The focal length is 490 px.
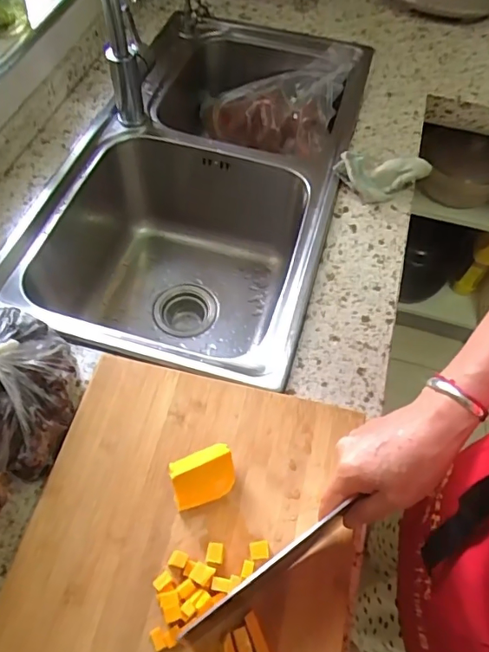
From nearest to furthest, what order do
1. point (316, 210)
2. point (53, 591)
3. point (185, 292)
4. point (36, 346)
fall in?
point (53, 591), point (36, 346), point (316, 210), point (185, 292)

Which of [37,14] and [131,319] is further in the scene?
[37,14]

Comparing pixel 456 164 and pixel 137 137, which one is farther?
pixel 456 164

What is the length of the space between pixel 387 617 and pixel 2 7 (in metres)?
1.092

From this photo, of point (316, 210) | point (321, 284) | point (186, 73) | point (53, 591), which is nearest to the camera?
point (53, 591)

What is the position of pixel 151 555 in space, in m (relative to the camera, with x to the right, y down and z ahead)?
(-0.084, 0.206, 0.431)

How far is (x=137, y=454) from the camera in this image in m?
0.480

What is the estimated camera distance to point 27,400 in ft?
1.537

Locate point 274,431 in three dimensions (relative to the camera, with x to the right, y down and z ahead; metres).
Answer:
(0.030, 0.108, 0.494)

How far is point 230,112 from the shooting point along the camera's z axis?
965 millimetres

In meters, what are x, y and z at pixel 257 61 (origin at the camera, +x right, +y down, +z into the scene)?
(0.024, -0.522, 0.971)

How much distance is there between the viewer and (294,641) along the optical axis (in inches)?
16.13

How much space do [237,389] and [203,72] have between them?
747 mm

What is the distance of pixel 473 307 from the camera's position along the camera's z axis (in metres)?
1.419

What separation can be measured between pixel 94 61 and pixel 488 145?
828mm

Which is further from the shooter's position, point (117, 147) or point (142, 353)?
point (117, 147)

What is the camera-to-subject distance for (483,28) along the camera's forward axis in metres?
1.004

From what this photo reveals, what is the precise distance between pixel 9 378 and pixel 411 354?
4.060ft

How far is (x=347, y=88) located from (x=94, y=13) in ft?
1.494

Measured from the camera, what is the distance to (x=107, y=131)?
78.5 cm

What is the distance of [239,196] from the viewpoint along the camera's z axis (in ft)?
2.728

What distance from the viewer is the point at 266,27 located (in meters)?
0.958

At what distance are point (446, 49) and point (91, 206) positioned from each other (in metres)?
0.740
